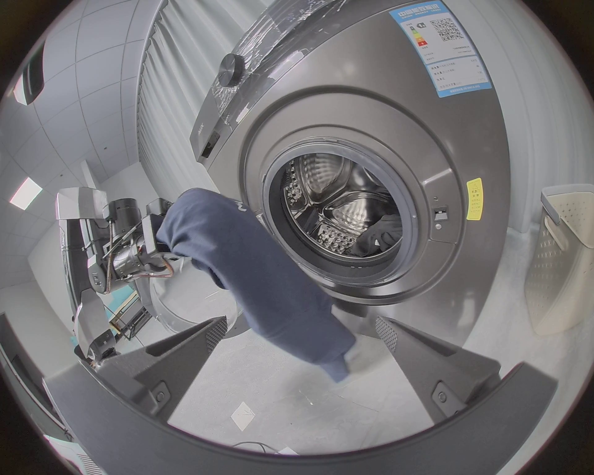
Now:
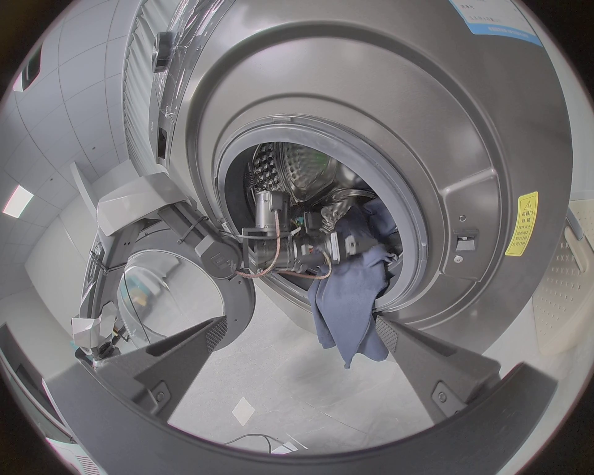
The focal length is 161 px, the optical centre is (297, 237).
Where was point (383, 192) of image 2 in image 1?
[387, 184]
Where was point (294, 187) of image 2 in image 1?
[310, 191]
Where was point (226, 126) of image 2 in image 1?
[278, 138]
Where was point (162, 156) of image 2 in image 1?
[202, 157]
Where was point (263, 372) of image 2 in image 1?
[276, 364]
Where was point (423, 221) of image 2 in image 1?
[412, 201]
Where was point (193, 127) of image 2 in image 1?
[246, 135]
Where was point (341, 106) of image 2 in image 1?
[362, 133]
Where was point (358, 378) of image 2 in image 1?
[369, 364]
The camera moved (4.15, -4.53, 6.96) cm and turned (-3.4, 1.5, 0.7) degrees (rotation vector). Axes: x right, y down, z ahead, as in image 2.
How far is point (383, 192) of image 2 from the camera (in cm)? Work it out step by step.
Match in image 1: (387, 184)
Lens distortion: too large to triangulate
Depth ≈ 11.1 cm
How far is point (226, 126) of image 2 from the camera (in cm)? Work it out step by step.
Match in image 1: (278, 138)
Lens distortion: too large to triangulate
Depth ≈ 15.3 cm
